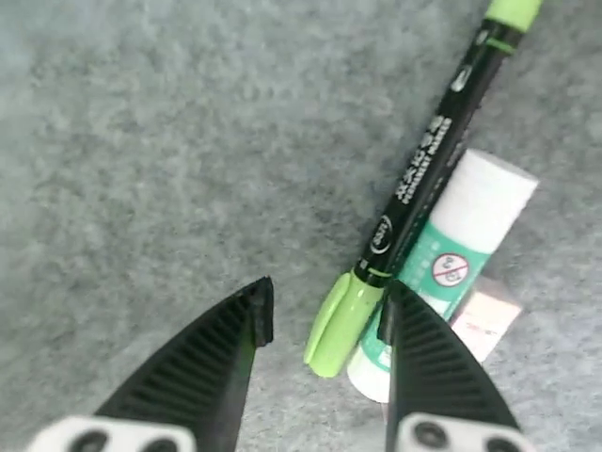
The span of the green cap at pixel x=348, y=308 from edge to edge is 1.5 cm.
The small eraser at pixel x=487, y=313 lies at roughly 12.8 cm from the camera.
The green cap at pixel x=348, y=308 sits 13.4 cm from the camera.
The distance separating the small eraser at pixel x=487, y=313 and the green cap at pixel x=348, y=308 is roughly 4.2 cm.
